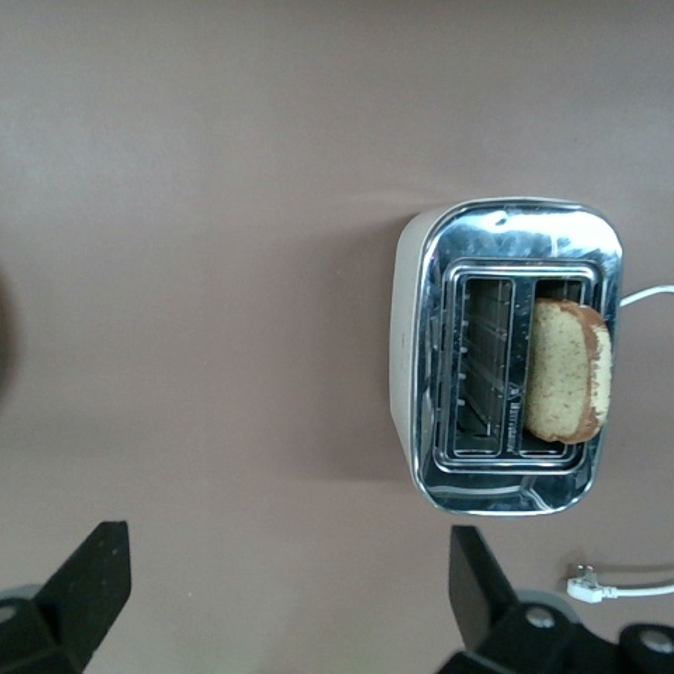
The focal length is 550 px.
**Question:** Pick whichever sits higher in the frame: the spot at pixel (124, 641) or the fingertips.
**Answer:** the fingertips

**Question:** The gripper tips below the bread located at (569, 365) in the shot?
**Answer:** yes

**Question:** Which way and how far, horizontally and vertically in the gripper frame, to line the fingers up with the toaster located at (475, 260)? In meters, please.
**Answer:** right by 0.118 meters, up by 0.090 meters

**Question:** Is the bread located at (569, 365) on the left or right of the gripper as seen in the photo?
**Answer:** right

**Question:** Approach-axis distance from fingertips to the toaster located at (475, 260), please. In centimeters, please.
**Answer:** 24.2 centimeters

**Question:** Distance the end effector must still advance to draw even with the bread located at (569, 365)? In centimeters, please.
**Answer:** 22.3 centimeters

